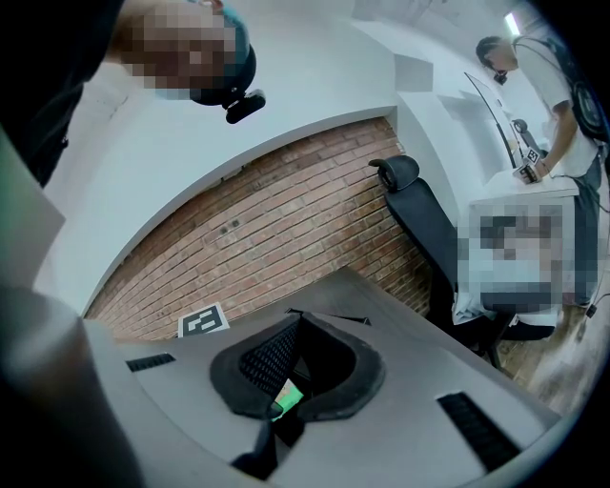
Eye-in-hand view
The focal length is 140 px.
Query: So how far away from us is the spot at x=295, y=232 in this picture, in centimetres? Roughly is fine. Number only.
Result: 69
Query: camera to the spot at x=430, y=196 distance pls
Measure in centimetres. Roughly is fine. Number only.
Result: 59
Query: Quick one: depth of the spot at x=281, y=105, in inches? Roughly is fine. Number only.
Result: 20
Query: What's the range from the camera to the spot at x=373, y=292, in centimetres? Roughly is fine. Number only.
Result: 41
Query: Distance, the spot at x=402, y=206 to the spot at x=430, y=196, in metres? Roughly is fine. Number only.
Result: 0.37
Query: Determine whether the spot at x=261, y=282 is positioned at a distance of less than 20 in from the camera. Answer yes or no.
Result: No
